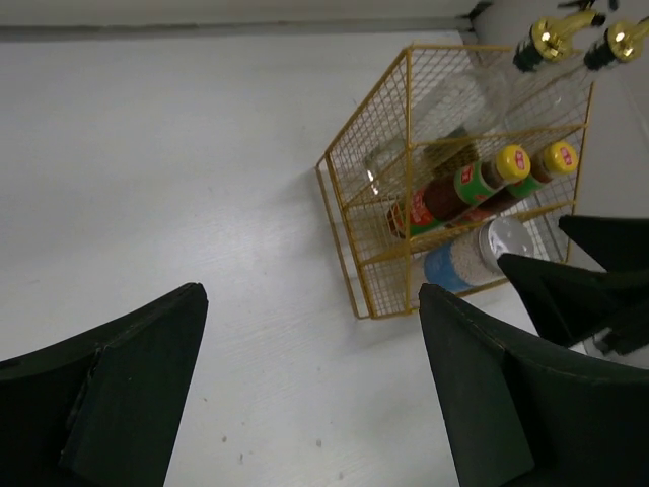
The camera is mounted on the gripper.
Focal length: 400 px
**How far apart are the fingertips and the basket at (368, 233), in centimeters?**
39.6

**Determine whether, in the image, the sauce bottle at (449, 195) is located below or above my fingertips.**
above

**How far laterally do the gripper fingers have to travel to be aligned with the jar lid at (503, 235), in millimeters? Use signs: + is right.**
176

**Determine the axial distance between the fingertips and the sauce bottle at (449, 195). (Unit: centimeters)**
22.4

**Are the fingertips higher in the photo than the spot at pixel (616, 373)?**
yes

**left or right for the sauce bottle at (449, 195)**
right

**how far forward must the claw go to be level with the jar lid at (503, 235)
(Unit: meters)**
0.167

